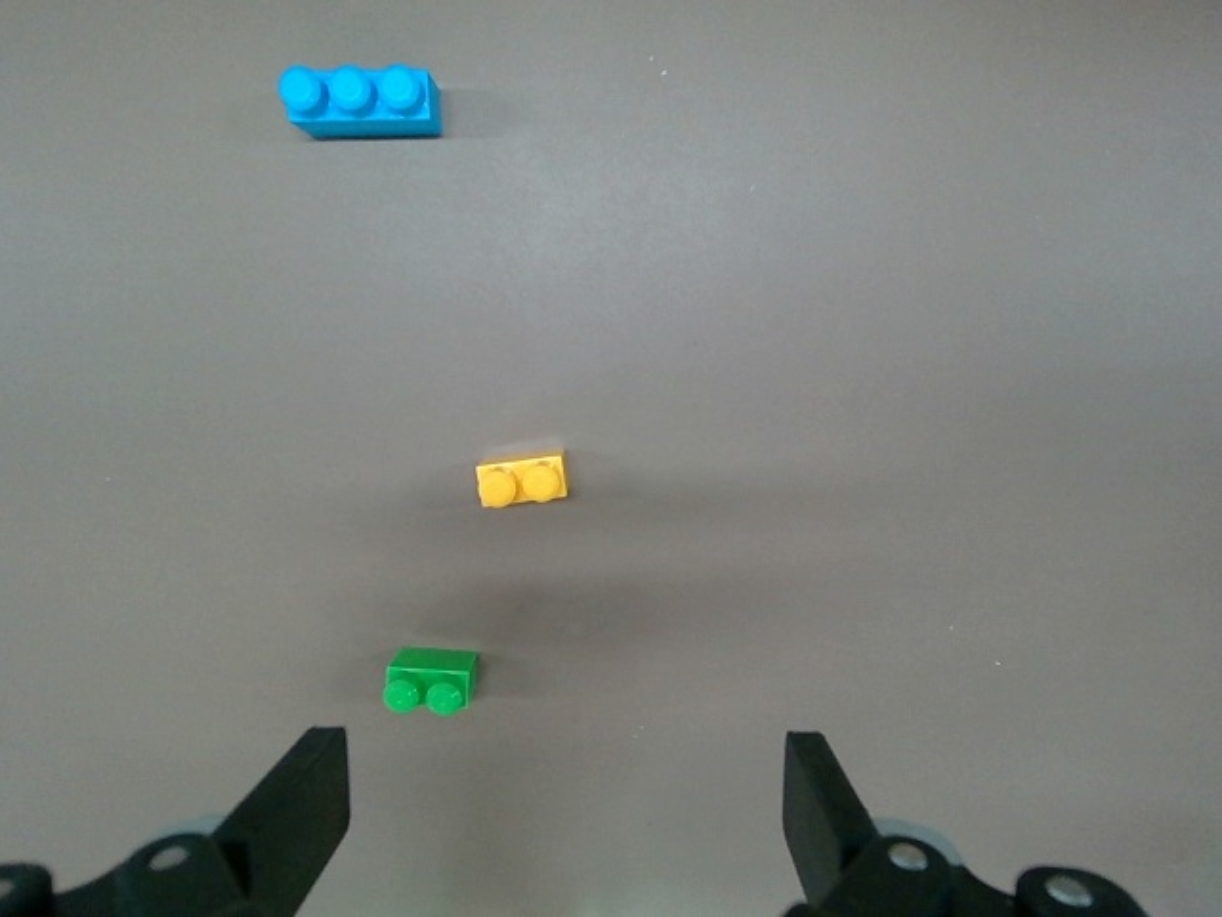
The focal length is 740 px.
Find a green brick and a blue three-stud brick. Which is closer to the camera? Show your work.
Green brick: pixel (434, 679), depth ≈ 56.0 cm
Blue three-stud brick: pixel (350, 100), depth ≈ 47.4 cm
Depths: 47.4 < 56.0
Closer: blue three-stud brick
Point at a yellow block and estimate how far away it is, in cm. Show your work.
Location: (531, 478)
Endpoints: (477, 486), (565, 475)
Apparent span = √((565 − 477)² + (486 − 475)²) = 89 px
True span ≈ 6.3 cm
Distance from the camera = focal length × true span ÷ apparent span = 740 × 6.3 ÷ 89 = 52.4 cm
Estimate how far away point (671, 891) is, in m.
0.643
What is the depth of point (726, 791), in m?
0.627
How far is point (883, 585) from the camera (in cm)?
59.8
